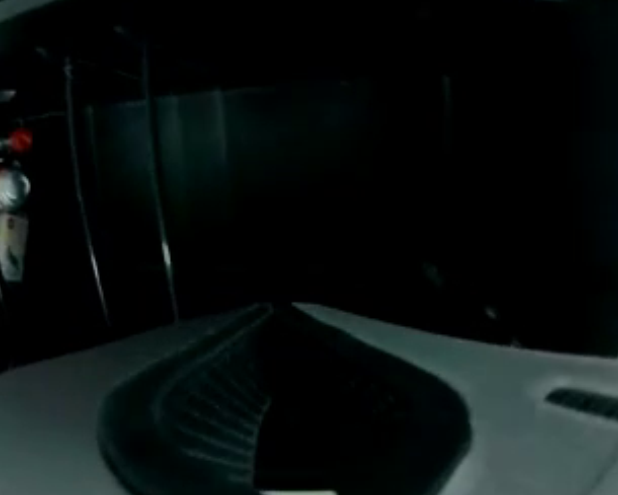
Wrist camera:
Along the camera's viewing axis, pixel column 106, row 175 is 40.3 centimeters out.
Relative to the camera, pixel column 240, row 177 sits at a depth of 41.2 centimeters.
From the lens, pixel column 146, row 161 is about 40.0 centimeters away.
